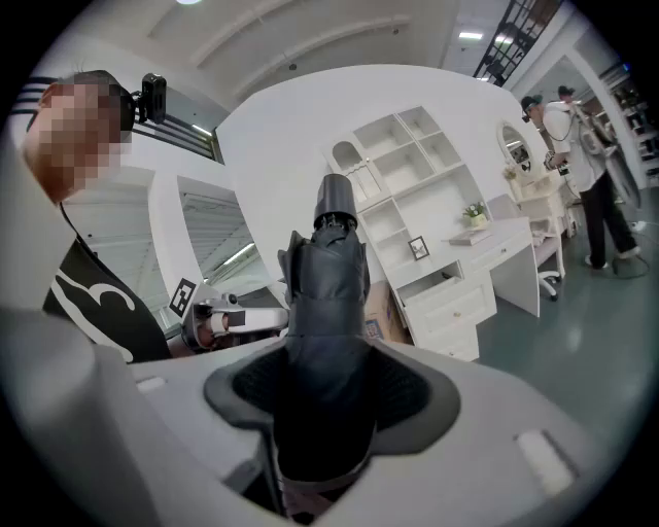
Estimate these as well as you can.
Query: Do you have the folded black umbrella in sight?
Result: yep
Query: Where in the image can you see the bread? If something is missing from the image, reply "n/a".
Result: n/a
